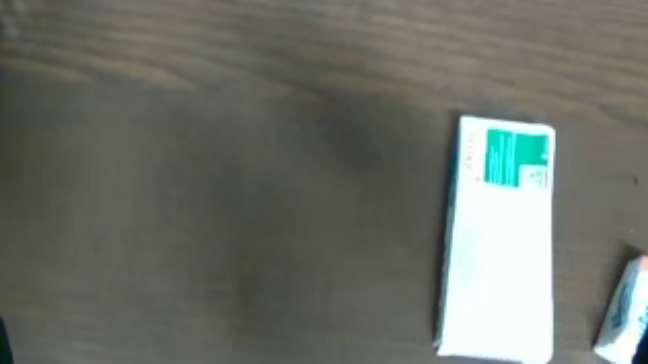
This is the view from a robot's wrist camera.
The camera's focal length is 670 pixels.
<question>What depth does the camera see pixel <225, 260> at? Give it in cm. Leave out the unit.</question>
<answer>34.7</answer>
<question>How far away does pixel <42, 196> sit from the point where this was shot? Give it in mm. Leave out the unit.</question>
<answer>353</answer>
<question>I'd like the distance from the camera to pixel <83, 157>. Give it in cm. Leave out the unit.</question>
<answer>36.2</answer>
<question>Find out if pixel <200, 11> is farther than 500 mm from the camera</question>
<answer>No.</answer>
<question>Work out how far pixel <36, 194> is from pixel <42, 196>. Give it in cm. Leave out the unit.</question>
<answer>0.4</answer>
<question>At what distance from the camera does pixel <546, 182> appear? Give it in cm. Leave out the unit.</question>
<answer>34.7</answer>
